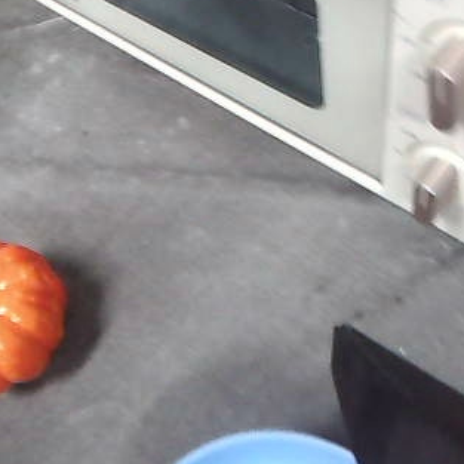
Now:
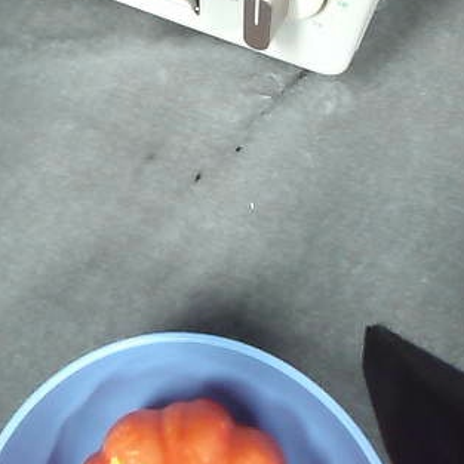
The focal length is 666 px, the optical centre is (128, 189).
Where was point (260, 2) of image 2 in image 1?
[425, 191]
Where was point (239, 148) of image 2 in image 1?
[399, 299]
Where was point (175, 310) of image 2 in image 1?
[317, 423]
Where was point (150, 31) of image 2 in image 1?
[339, 187]
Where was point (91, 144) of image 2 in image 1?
[272, 267]
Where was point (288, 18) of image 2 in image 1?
[455, 203]
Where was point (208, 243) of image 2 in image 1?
hidden
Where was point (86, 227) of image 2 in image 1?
[255, 333]
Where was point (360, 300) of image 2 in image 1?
out of view
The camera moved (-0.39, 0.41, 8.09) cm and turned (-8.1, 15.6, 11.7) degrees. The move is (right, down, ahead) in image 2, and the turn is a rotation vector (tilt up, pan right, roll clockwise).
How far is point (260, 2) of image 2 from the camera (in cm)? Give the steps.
Match in image 1: (425, 191)
Lens distortion: small
Without the rotation = (425, 191) rotated by (8.1, -15.6, -11.7) degrees = (216, 61)
Disparity in y = 61 - 2 = 59 px
Pixels from centre = 61 - 189 = -128 px
Depth = (focal length * move down - pixels from centre * move ahead) / disparity = (666 * 0.41 - (-128) * 8.09) / 59 = (273.06 - (-1035.52)) / 59 = 1308.58 / 59 = 22.2 cm
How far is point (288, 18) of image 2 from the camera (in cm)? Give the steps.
Match in image 1: (455, 203)
Lens distortion: small
Without the rotation = (455, 203) rotated by (8.1, -15.6, -11.7) degrees = (243, 67)
Disparity in y = 67 - 18 = 49 px
Pixels from centre = 67 - 189 = -122 px
Depth = (focal length * move down - pixels from centre * move ahead) / disparity = (666 * 0.41 - (-122) * 8.09) / 49 = (273.06 - (-986.98)) / 49 = 1260.04 / 49 = 25.7 cm
